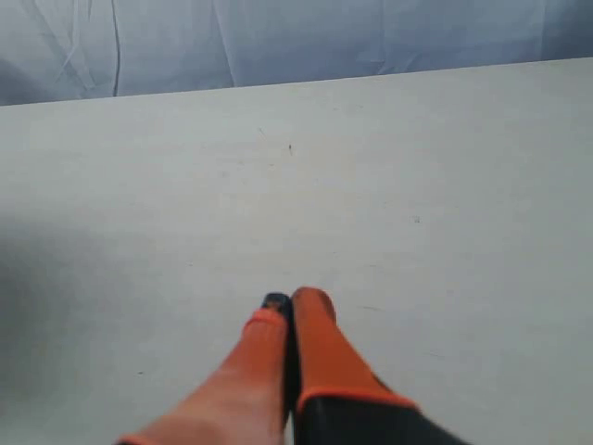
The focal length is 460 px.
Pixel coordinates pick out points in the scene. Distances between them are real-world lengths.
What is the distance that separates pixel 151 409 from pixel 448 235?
251 mm

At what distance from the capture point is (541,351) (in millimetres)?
280

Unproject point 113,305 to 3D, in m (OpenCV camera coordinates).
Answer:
(-0.143, 0.080, 0.362)

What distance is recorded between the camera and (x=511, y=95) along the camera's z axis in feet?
1.76

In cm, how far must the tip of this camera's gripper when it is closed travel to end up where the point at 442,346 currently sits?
20.5

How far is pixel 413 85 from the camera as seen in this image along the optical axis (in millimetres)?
593

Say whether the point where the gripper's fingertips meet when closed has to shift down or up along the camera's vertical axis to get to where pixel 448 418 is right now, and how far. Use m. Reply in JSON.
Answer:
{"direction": "down", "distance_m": 0.088}

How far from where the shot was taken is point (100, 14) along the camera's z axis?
0.71 m

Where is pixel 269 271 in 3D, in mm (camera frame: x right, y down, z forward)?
(-21, 54, 367)

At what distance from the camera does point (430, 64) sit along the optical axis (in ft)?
2.17

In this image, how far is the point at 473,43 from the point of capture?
0.63 metres

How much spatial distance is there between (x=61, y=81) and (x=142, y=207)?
1.569ft

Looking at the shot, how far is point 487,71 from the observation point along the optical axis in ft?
1.95

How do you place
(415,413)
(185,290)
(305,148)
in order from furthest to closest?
(305,148) → (185,290) → (415,413)

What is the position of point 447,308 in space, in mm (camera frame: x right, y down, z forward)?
(104, 72, 314)

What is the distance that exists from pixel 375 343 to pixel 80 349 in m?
0.21

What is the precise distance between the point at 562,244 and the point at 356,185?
0.578ft

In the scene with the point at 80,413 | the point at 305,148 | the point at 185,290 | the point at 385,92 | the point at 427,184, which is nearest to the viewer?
the point at 80,413

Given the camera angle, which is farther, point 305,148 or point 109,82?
point 109,82

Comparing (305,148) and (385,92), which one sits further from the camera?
(385,92)

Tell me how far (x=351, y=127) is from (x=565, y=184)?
225 millimetres

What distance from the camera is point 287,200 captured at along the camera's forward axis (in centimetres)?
43.6

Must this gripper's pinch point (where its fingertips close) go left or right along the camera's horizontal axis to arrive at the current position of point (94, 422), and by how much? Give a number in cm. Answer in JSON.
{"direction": "left", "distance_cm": 12.5}

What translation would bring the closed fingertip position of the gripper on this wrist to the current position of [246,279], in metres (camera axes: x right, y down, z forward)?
(-0.039, 0.029, 0.243)

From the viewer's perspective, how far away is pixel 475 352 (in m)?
0.29

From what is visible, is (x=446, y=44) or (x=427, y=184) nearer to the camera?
(x=427, y=184)

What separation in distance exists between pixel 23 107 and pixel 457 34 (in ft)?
2.18
